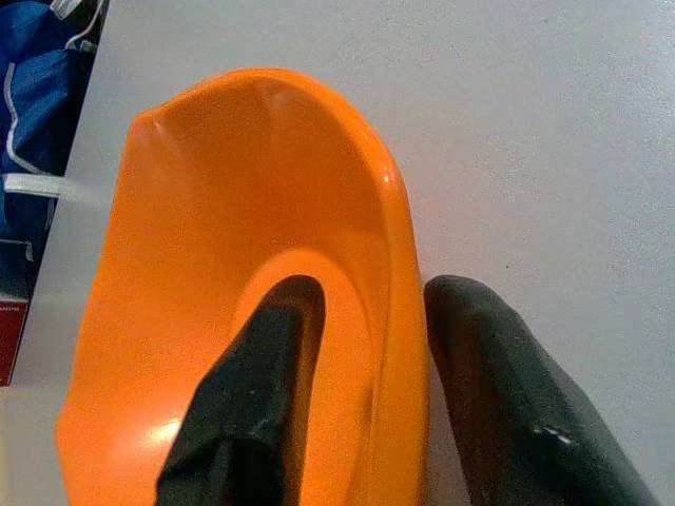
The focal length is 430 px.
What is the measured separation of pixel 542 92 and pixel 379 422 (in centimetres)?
9.3

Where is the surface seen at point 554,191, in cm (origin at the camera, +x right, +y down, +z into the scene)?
(5.2, -1.5, 10.5)

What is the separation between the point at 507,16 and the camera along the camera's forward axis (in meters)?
0.123

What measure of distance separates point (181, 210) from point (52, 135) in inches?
19.37

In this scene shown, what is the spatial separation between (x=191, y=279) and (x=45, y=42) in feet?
1.817

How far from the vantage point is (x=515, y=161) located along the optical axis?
11.3 cm

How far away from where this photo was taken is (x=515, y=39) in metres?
0.120

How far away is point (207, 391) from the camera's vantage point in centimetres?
6.5

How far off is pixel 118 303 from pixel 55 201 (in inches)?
18.55

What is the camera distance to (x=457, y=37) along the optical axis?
13.3cm

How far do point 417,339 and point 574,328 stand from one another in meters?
0.044

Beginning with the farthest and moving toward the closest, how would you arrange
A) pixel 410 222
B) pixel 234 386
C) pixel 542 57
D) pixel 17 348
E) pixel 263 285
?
pixel 17 348
pixel 263 285
pixel 542 57
pixel 410 222
pixel 234 386

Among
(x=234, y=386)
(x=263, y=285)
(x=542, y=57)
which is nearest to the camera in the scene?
(x=234, y=386)

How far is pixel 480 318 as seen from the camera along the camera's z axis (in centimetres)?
7.5

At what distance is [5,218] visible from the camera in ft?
1.742

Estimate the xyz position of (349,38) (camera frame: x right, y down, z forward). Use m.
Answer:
(0.003, -0.085, 0.171)

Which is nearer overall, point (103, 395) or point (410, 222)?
point (410, 222)

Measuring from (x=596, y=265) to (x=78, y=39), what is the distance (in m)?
0.673

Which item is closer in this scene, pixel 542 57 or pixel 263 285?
pixel 542 57

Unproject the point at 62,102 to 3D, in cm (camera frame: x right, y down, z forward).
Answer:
(-36.2, -19.3, 55.3)

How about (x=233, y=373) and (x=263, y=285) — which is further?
(x=263, y=285)

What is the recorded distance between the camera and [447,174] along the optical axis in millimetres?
127

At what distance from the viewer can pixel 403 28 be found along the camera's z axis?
0.151 m
